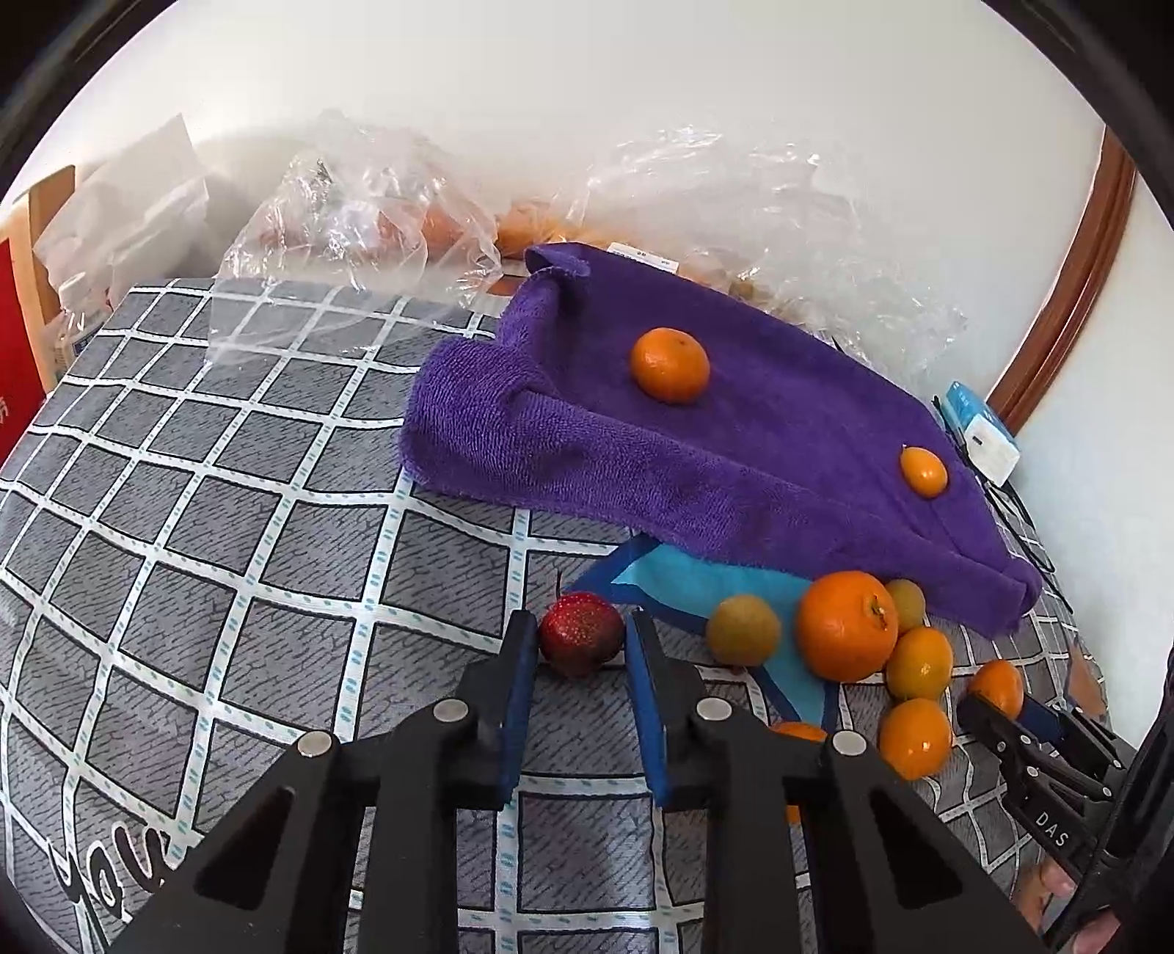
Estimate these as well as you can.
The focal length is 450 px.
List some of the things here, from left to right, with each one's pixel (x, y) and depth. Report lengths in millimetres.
clear plastic bag: [383, 214], 214 mm
orange fruit: [669, 365], 205 mm
blue cloth: [682, 589], 154 mm
brownish green round fruit: [743, 630], 132 mm
clear plastic bag: [783, 230], 335 mm
purple towel: [796, 457], 227 mm
orange fruit: [846, 627], 130 mm
brownish green round fruit: [909, 600], 158 mm
orange fruit: [916, 737], 113 mm
orange fruit: [920, 665], 135 mm
orange fruit: [924, 471], 248 mm

